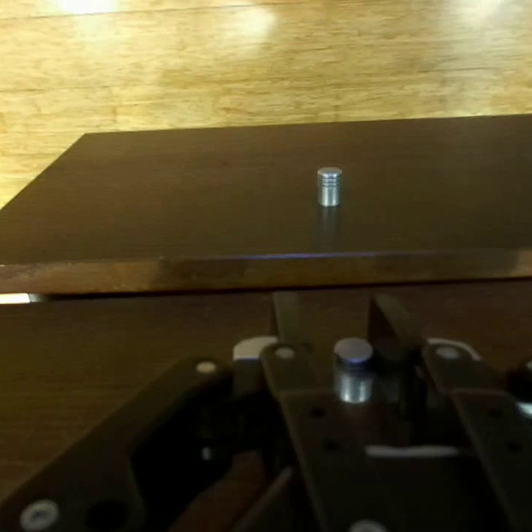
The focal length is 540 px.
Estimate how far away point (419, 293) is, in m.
0.222
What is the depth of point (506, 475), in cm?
8.0
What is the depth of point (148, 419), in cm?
10.3
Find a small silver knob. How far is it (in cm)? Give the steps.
Pixel: (329, 174)
Endpoints: (329, 167), (329, 206)
Span in the image = 206 - 167 = 39 px
Physical span: about 1.9 cm
Distance = focal length * physical span / span in the image = 540 * 1.9 / 39 = 26.3 cm
